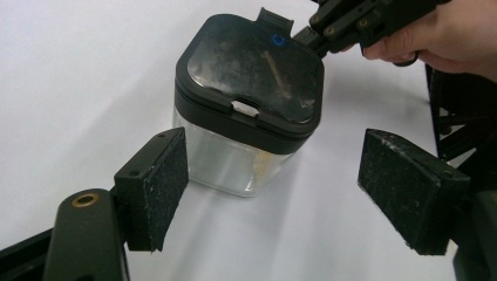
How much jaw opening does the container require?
Approx. 75 mm
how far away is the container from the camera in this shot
Approx. 128 mm
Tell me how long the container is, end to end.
Approx. 114 mm
